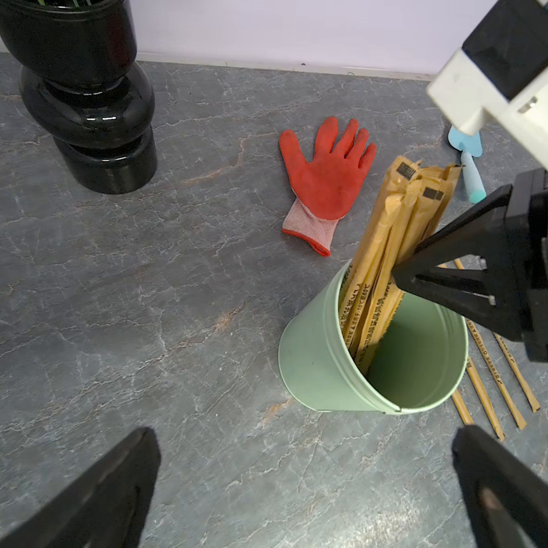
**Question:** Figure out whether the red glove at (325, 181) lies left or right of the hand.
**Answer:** right

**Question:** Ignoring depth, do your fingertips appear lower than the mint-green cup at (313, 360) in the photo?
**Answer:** yes

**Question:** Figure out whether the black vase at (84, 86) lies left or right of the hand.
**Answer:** left

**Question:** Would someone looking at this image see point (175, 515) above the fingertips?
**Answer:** no

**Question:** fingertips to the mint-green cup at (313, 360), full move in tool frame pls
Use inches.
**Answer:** right: 0.4 in / down: 2.8 in / forward: 4.5 in

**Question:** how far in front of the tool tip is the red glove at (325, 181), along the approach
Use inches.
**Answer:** roughly 14.6 in

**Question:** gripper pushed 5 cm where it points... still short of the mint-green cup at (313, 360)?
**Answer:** yes

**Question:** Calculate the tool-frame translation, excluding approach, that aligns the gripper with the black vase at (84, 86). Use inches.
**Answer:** left: 6.6 in / up: 3.9 in

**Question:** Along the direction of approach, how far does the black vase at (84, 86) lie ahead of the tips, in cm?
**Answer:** roughly 21.2 cm

